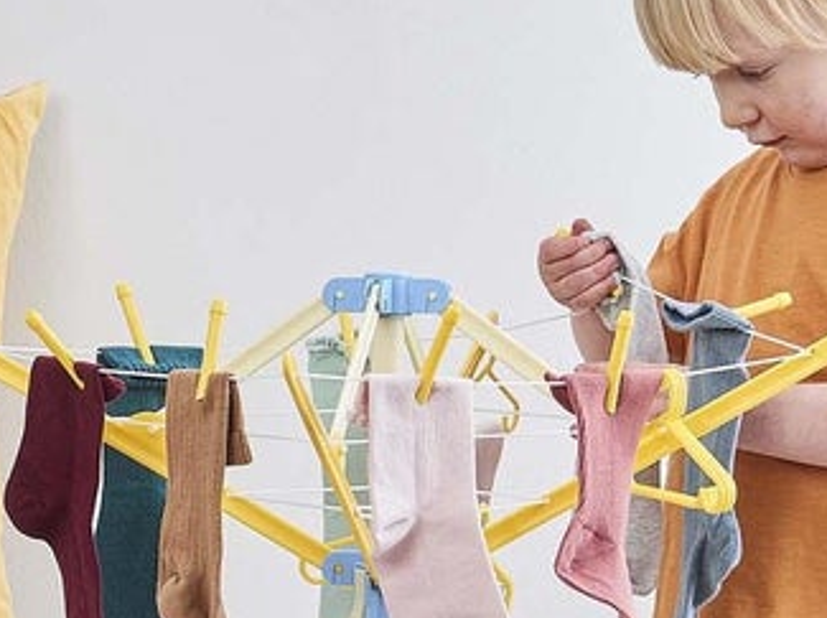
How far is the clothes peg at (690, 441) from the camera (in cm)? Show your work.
Edge pixels: (681, 374), (681, 510)
True size: about 8.7 cm
Size in pixels = 510 - 374 = 136 px
Focal length: about 2560 px
Depth = focal length * true size / size in pixels = 2560 * 8.7 / 136 = 163.8 cm
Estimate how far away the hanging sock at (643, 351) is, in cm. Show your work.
Edge pixels: (614, 243), (648, 597)
True size: about 24.6 cm
Size in pixels = sqrt((648 - 614)^2 + (597 - 243)^2) = 356 px
Depth = focal length * true size / size in pixels = 2560 * 24.6 / 356 = 176.9 cm
